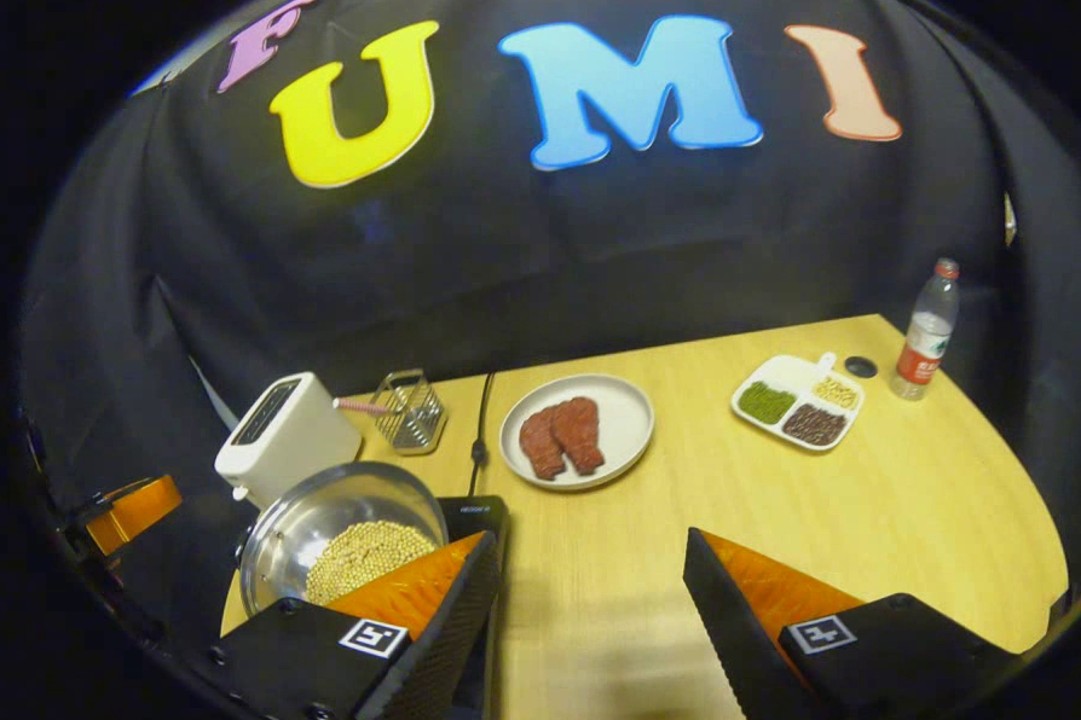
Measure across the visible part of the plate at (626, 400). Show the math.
Actual size ≈ 21.1 cm
Edge pixels: (498, 433), (653, 433)
Size in pixels = 653 − 498 = 155 px
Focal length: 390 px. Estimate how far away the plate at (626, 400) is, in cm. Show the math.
Distance from the camera = focal length × actual size ÷ size in pixels = 390 × 21.1 ÷ 155 = 53.1 cm
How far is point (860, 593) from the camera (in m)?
0.248
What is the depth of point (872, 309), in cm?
61.3
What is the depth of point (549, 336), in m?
0.662
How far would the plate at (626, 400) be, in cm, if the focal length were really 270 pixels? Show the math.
Distance from the camera = focal length × actual size ÷ size in pixels = 270 × 21.1 ÷ 155 = 36.8 cm
